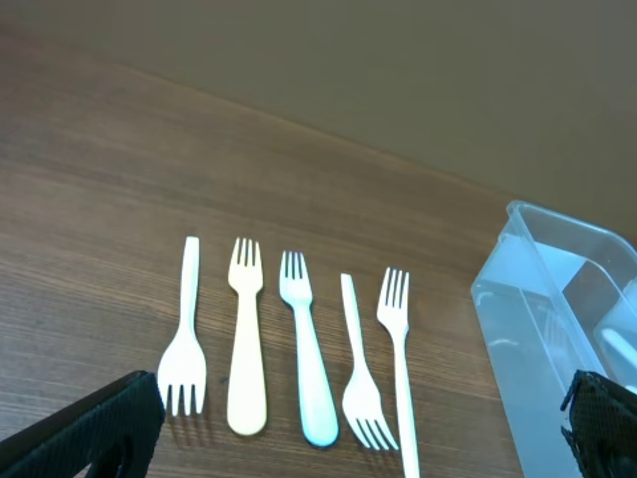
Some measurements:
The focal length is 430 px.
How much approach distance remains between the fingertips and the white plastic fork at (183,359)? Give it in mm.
130

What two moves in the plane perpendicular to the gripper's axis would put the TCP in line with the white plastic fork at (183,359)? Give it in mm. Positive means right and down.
(-111, 106)

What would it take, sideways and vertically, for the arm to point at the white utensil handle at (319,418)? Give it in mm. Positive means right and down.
(-30, 139)

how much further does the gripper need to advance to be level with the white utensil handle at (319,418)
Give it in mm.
115

